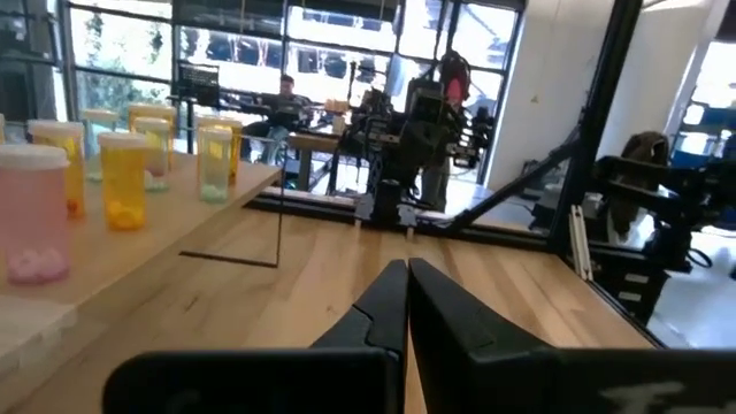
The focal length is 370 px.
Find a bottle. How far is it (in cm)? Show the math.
Location: (35, 230)
Edges: (35, 145), (35, 283)
Size in pixels = 283 - 145 = 138 px
True size ≈ 6.4 cm
Depth = focal length × true size / size in pixels = 370 × 6.4 / 138 = 17.2 cm
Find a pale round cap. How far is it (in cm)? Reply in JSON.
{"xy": [54, 130], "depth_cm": 22.8}
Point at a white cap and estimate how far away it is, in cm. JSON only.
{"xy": [113, 139], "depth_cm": 22.5}
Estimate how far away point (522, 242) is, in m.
0.773
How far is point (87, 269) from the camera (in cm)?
19.1
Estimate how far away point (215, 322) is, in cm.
39.6
